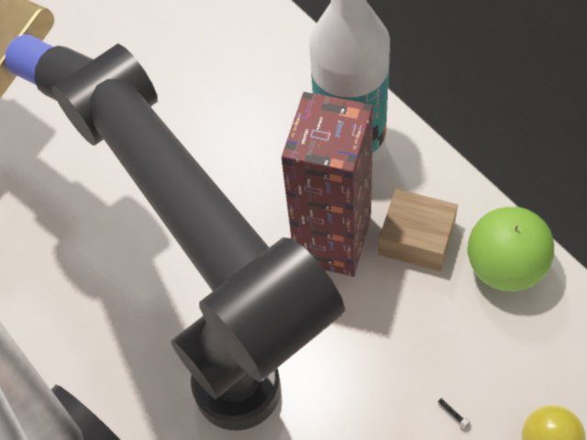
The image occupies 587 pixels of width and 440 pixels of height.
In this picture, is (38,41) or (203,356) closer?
(203,356)

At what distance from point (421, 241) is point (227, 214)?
1.173 feet

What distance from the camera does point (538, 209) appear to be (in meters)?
1.73

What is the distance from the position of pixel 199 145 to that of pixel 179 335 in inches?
12.35

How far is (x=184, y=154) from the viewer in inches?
31.07

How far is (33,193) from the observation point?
1.12 m

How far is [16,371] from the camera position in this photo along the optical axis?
593mm

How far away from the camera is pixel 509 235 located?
0.98 m

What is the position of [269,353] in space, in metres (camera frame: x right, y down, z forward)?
(-0.015, 0.082, 0.634)

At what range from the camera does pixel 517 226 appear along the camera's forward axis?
97.5 cm

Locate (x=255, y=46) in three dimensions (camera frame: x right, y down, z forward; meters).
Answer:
(-0.045, -0.204, 1.207)

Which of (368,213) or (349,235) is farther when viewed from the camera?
(368,213)

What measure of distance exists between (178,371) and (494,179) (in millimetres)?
929

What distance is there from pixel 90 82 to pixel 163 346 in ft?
0.94

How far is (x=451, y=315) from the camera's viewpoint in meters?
1.03

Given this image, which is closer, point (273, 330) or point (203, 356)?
point (273, 330)

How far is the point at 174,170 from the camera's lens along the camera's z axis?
0.77 meters
